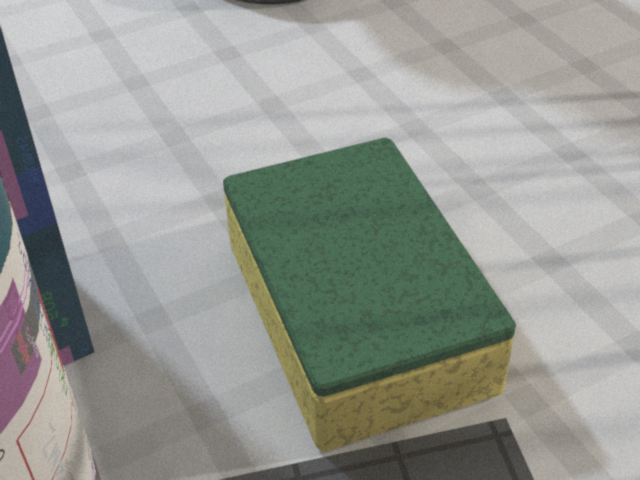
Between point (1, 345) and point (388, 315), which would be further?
point (388, 315)

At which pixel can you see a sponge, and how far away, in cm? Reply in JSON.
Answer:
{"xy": [365, 292], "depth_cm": 31.8}

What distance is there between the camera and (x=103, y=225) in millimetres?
396

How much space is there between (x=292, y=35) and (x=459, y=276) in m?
0.218

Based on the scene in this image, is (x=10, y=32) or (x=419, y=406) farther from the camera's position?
(x=10, y=32)

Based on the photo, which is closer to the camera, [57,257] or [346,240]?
[57,257]

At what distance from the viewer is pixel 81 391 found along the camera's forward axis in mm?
336

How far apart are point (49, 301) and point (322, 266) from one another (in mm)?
91

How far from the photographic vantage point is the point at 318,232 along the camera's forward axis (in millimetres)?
338

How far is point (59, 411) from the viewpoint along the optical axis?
0.659 ft

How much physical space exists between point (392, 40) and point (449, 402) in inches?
9.04

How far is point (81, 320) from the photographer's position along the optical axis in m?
0.334

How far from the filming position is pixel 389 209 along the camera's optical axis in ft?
1.135

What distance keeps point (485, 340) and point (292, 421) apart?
71mm

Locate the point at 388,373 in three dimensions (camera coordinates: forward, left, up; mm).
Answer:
(297, -21, -41)

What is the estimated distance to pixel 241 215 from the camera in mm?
345

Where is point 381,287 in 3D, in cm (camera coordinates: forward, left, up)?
(31.9, -2.0, -1.6)

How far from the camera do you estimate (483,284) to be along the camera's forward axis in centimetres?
31.9
